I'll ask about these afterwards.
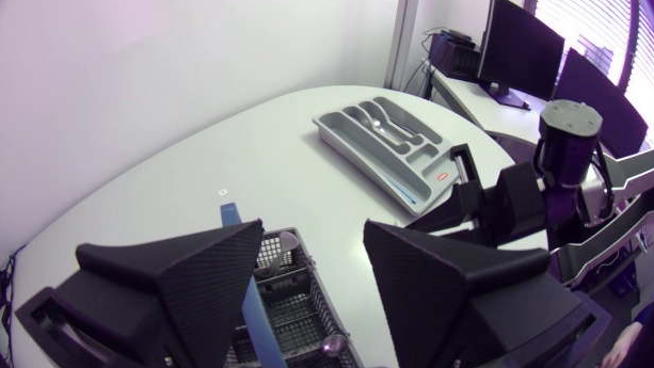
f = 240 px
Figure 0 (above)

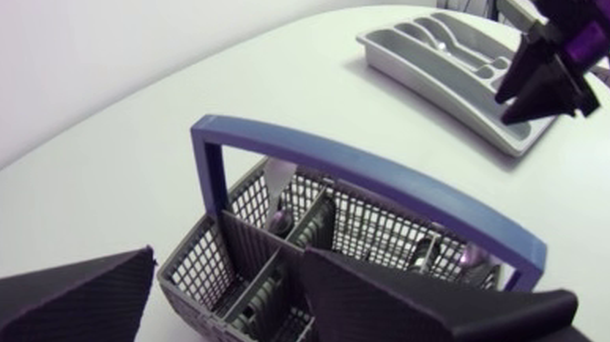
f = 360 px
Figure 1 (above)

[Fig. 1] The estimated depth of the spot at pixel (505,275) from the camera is 13.5 inches.
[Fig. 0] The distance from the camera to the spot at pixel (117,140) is 17.7 inches.
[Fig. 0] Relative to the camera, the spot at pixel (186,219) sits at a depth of 17.2 inches.
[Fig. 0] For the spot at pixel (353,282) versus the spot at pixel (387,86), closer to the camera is the spot at pixel (353,282).
